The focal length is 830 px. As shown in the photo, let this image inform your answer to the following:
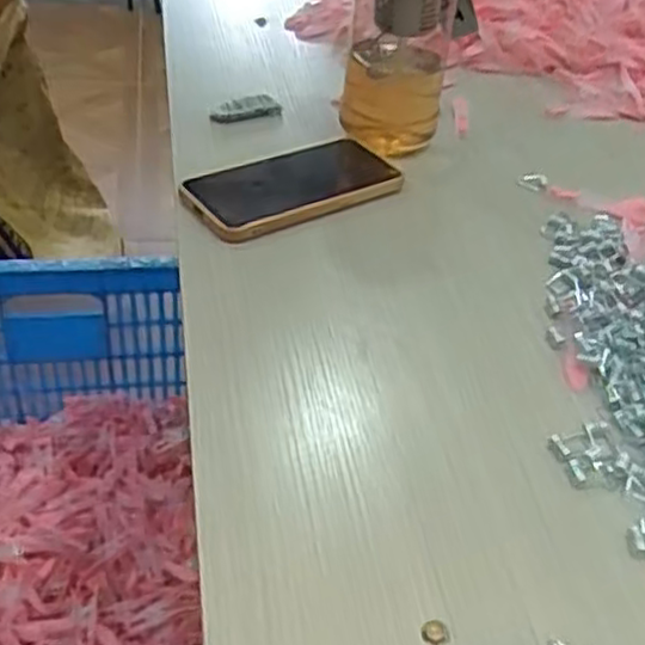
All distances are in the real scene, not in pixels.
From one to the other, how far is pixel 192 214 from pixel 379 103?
0.180m

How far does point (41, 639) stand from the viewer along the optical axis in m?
0.927

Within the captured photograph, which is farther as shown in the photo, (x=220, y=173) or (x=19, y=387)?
(x=19, y=387)

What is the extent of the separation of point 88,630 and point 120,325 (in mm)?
383

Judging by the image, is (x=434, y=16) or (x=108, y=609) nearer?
(x=434, y=16)

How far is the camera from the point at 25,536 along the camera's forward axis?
39.38 inches

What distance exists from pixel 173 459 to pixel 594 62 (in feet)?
2.353

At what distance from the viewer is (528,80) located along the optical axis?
80.9 cm

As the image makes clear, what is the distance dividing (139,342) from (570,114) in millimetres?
656

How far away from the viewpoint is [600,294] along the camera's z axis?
519mm

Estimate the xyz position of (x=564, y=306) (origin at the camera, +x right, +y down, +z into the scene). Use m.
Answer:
(0.156, -0.010, 0.521)

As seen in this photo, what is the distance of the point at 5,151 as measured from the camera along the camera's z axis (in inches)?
53.35

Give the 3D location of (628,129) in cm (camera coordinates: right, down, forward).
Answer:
(28.6, -18.0, 74.5)

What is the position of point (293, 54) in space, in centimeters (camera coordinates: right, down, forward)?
(-2.9, -27.1, 83.1)

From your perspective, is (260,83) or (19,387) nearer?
(260,83)

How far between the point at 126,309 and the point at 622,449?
80.4 centimetres

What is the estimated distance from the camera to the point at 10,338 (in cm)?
110.3

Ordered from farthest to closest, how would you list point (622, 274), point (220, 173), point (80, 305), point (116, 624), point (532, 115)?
1. point (80, 305)
2. point (116, 624)
3. point (532, 115)
4. point (220, 173)
5. point (622, 274)

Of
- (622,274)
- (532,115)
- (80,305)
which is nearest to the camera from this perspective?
(622,274)

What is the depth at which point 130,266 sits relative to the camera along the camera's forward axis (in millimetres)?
1071

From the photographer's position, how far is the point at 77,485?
3.506ft

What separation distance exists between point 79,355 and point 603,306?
0.804m

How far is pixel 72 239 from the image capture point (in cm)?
149.9
